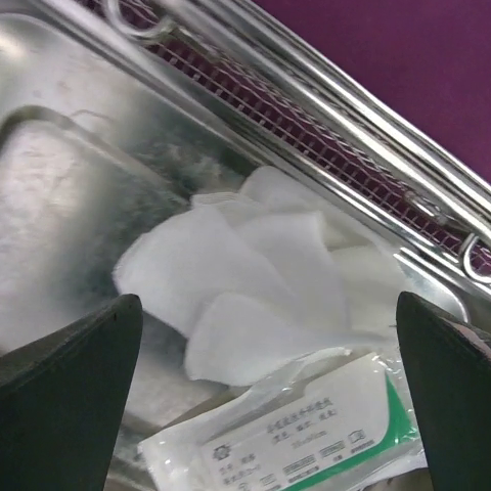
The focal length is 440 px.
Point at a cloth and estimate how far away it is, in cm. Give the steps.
Position in the image: (261, 271)
Edges: (223, 192), (293, 359)
Span in pixels = √((293 − 223)² + (359 − 192)²) = 181 px
Actual span ≈ 6.6 cm
Distance from the camera = focal length × actual span ÷ span in pixels = 440 × 6.6 ÷ 181 = 16.0 cm
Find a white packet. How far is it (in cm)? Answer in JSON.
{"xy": [315, 432], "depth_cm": 17.7}
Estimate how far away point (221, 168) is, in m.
0.163
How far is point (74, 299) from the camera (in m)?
0.165
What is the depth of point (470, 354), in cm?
9.3
